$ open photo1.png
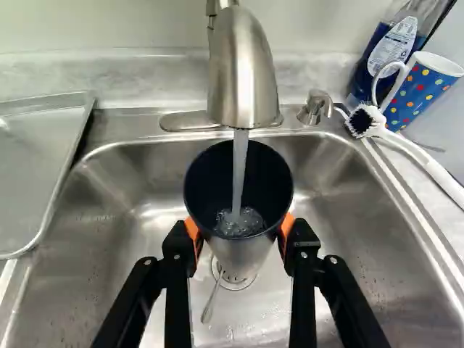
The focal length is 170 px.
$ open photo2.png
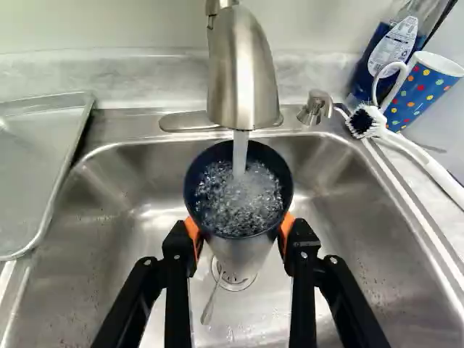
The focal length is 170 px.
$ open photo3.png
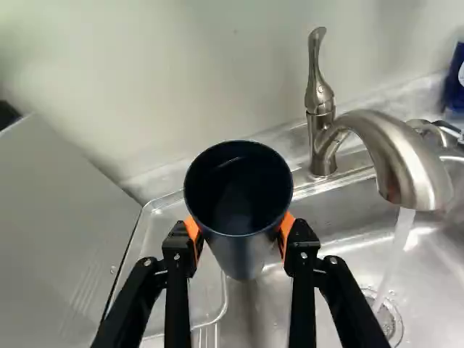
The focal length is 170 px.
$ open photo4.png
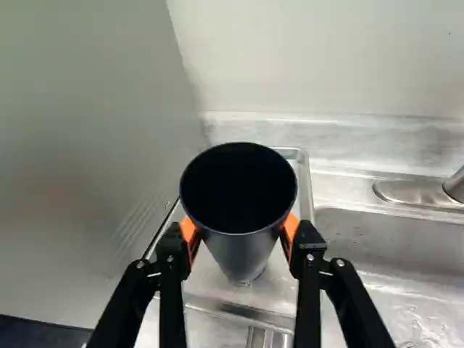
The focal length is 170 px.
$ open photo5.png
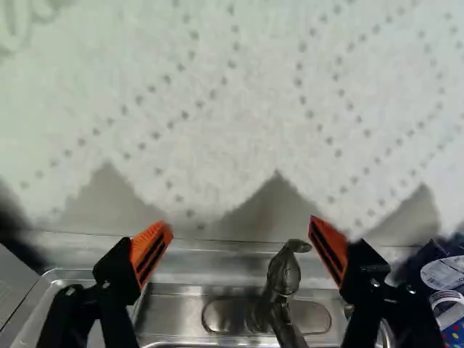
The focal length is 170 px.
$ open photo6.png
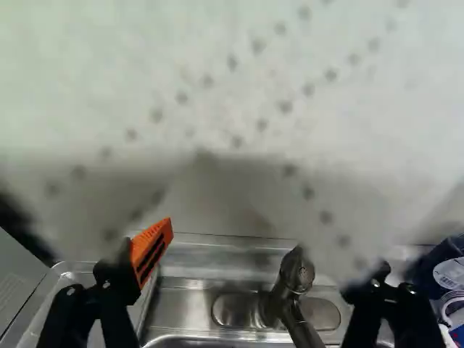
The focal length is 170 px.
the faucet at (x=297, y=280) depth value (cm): 23.5
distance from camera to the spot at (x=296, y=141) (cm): 23.8
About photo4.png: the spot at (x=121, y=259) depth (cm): 21.9
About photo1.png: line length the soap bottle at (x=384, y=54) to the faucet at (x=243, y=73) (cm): 40.6
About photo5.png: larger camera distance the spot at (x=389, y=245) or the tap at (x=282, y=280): spot at (x=389, y=245)
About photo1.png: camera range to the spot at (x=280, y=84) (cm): 40.4
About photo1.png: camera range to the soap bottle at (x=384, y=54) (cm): 33.3
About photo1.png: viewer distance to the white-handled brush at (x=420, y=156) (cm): 32.8
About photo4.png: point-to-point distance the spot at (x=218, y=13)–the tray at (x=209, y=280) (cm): 41.6
